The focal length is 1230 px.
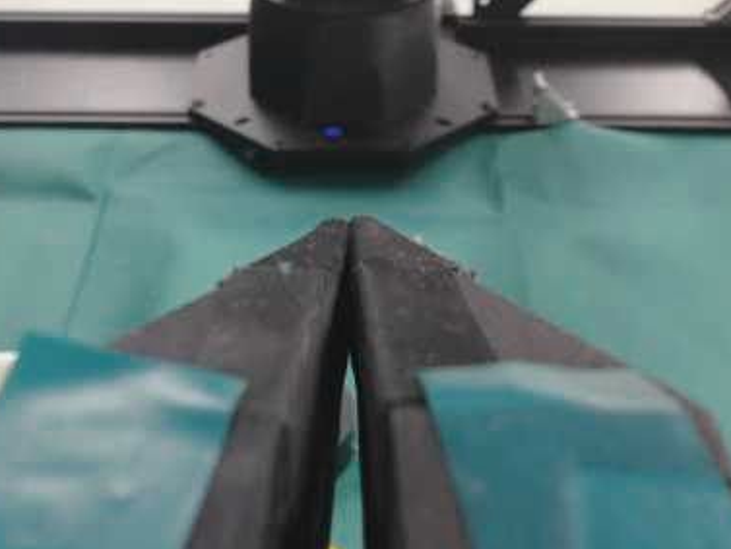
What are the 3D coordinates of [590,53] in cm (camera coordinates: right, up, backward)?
(17.1, 16.8, -93.5)

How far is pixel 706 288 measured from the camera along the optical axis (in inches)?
26.39

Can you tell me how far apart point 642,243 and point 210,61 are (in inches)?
13.28

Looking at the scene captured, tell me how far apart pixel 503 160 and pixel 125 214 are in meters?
0.24

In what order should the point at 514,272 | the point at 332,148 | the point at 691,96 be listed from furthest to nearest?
the point at 691,96
the point at 332,148
the point at 514,272

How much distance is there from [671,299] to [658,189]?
4.63 inches

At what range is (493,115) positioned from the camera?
811 mm

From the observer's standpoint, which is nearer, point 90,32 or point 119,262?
point 119,262

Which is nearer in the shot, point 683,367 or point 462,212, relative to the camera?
point 683,367

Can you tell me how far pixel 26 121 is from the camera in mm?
816

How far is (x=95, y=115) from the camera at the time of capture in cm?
82.5

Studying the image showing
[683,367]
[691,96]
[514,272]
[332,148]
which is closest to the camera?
[683,367]

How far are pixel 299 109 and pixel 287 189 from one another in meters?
0.07

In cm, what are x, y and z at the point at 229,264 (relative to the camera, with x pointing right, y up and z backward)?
(-7.4, 0.5, -67.6)

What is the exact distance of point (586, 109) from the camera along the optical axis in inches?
33.72

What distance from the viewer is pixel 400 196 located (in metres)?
0.74

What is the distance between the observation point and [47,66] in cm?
91.2

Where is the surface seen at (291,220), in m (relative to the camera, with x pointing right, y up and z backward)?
(-0.043, 0.032, -0.717)

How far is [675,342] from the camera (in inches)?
24.72

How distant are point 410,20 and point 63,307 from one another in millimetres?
288

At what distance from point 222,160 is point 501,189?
17.6cm

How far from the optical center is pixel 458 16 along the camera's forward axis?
95.9 centimetres

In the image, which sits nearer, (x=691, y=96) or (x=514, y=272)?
(x=514, y=272)
